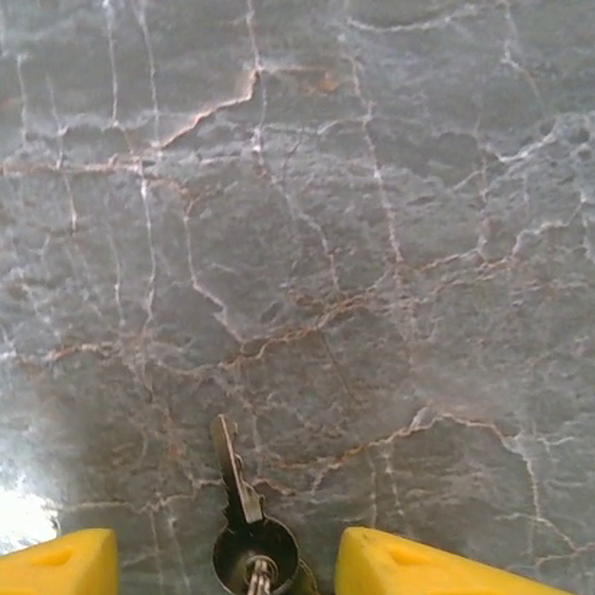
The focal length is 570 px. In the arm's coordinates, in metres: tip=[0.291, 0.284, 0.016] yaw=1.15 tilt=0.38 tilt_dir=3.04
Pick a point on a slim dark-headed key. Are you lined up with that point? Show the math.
Slim dark-headed key: pixel (241, 518)
Where the gripper would land: (231, 555)
Error right in the image ≈ 0.002 m
Error up in the image ≈ 0.006 m
Image right, in the arm's axes = (cos(yaw), sin(yaw)) = (cos(1.15), sin(1.15)) = (0.408, 0.913)
Image up, in the arm's axes = (-sin(yaw), cos(yaw)) = (-0.913, 0.408)
Move = error right * image right + error up * image up = 0.002 * (0.408, 0.913) + 0.006 * (-0.913, 0.408) = (-0.005, 0.004) m
Goal = tip + move = (0.291, 0.284) + (-0.005, 0.004) = (0.286, 0.288) m
Length of the move = sqrt((-0.005)^2 + 0.004^2) = 0.006 m
Lined up (within 0.02 m)? 0.006 < 0.02, so yes
